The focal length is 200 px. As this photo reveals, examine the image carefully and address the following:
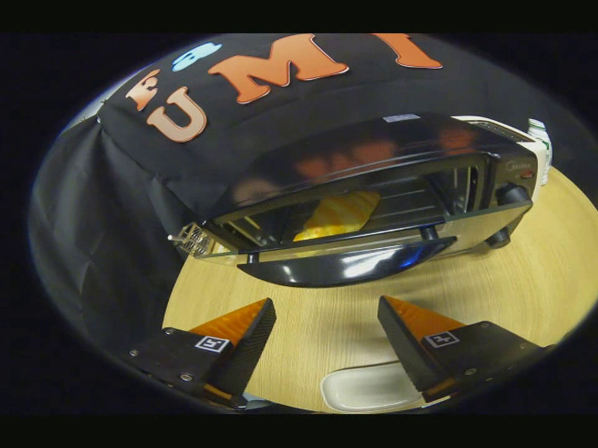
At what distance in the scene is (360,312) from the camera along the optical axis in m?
0.244

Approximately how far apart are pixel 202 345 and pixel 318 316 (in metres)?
0.231

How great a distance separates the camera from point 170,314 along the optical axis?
0.484 meters

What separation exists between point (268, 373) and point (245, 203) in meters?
0.288

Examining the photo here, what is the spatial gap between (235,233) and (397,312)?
0.209 meters

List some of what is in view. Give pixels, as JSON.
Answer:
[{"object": "light wood-grain tabletop", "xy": [512, 293]}, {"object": "glossy black toaster oven", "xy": [381, 186]}, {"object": "white bottle", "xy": [545, 154]}, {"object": "curved black door handle", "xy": [344, 265]}, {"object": "white rounded dish", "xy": [365, 389]}]

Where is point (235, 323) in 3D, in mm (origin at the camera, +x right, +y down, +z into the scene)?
(-40, 68, 106)

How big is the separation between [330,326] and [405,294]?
0.117m

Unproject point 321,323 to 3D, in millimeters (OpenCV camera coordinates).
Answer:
(29, 163, 259)

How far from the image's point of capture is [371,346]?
0.198 m

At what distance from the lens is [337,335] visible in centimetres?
23.3

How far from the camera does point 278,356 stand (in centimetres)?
24.6

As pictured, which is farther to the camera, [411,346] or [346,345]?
[346,345]

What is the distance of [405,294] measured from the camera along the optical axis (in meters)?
0.229

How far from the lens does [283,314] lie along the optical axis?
0.983 feet

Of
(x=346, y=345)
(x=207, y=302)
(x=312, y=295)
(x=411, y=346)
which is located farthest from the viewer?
(x=207, y=302)

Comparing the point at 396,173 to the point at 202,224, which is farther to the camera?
the point at 202,224

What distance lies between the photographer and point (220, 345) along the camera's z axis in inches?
2.89
